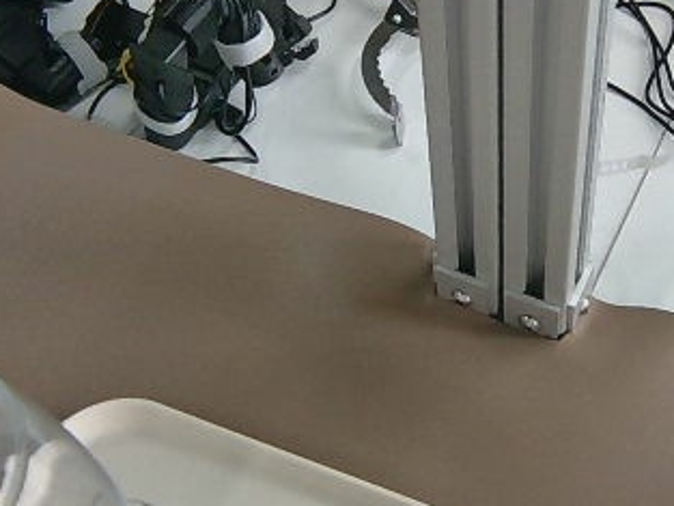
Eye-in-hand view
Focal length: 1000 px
Relative to the camera, is the spot at (173, 188) nearer than the spot at (423, 134)?
(A) Yes (B) No
A
Please tell me whether the spot at (582, 149) or the spot at (173, 504) is farther from the camera.
(A) the spot at (173, 504) (B) the spot at (582, 149)
A
Looking at this photo, what's the depth of the spot at (595, 31)?
(A) 31 centimetres (B) 12 centimetres (C) 19 centimetres
A
Could you work out the distance between the spot at (595, 31) and the spot at (582, 149)?
(A) 16 centimetres (B) 28 centimetres (C) 5 centimetres (D) 9 centimetres
C
camera distance: the spot at (138, 91) less than the spot at (67, 7)?
(A) No (B) Yes
B
